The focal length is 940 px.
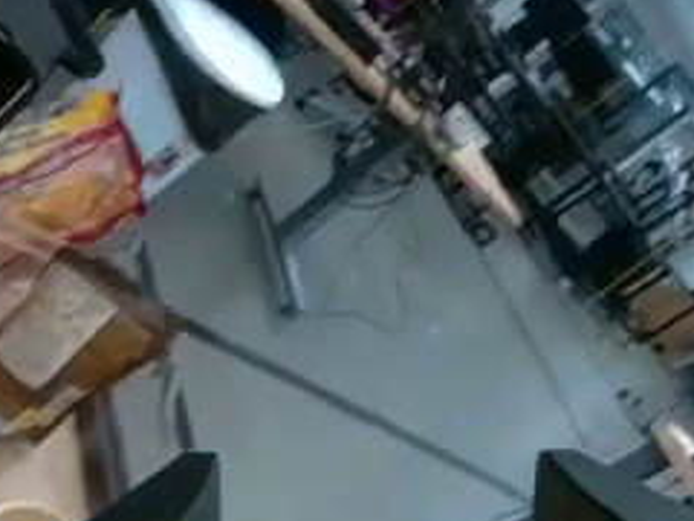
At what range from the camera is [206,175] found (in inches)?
136.85

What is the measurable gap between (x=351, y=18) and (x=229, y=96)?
1.853 feet

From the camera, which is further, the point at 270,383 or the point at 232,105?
the point at 270,383

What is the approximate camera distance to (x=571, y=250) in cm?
547.3

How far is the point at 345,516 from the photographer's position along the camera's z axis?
2.647 meters

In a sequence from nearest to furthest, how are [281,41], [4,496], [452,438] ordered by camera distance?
[4,496] → [281,41] → [452,438]

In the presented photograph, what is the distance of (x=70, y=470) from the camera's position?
52.6 cm

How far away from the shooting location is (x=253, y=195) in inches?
145.11

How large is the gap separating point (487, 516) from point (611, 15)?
3122 mm

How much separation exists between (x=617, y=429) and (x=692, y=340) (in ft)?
2.161

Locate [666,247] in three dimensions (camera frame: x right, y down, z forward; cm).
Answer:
(175.5, -6.3, 528.4)

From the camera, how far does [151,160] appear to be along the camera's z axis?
235.5 cm

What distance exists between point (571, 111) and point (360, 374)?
2.634 m

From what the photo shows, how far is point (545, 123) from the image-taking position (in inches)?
211.12

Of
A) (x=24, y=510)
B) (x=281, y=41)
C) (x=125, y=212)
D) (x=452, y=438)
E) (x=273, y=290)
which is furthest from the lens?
(x=452, y=438)

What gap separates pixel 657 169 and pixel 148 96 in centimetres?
373.8

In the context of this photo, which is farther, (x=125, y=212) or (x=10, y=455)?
(x=125, y=212)

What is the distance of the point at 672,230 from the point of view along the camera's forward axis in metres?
5.254

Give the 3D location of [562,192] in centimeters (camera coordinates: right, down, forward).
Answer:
(120.7, -37.5, 539.9)

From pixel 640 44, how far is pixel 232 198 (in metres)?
2.886

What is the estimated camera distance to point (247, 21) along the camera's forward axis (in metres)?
2.589

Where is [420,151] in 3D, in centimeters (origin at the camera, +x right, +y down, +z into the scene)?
(22.3, -33.1, 294.2)

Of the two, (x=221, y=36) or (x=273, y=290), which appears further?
(x=273, y=290)
